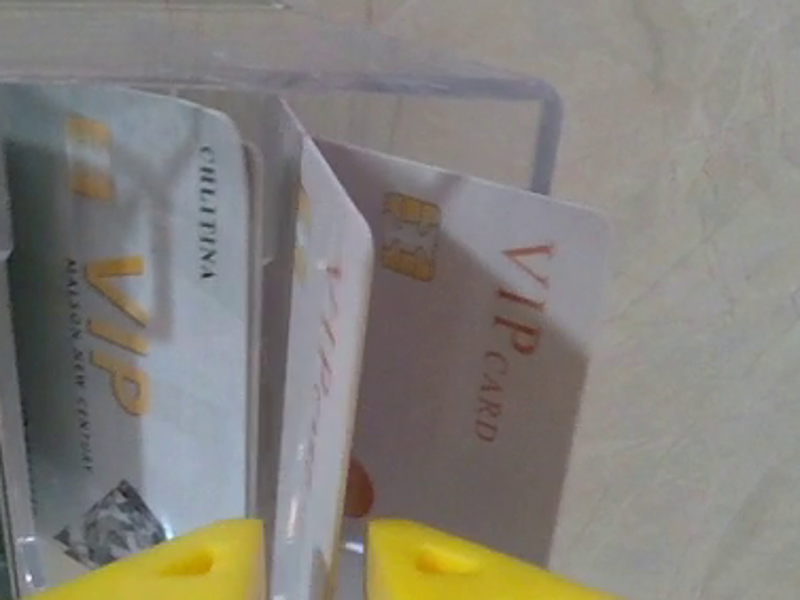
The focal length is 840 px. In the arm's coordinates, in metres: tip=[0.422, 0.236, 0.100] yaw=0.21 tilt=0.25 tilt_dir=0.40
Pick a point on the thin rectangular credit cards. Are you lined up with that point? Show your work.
Thin rectangular credit cards: pixel (132, 355)
Going straight down, the gripper lands at: (267, 430)
Error right in the picture ≈ -0.017 m
Error up in the picture ≈ 0.007 m
Picture right, in the arm's axes = (cos(yaw), sin(yaw)) = (cos(0.21), sin(0.21)) = (0.978, 0.208)
Picture up, in the arm's axes = (-sin(yaw), cos(yaw)) = (-0.208, 0.978)
Move = error right × picture right + error up × picture up = -0.017 × (0.978, 0.208) + 0.007 × (-0.208, 0.978) = (-0.018, 0.003) m
Goal = tip + move = (0.422, 0.236) + (-0.018, 0.003) = (0.404, 0.239) m
Length of the move = √((-0.018)² + 0.003²) = 0.018 m
Lined up (within 0.02 m)? 0.018 < 0.02, so yes
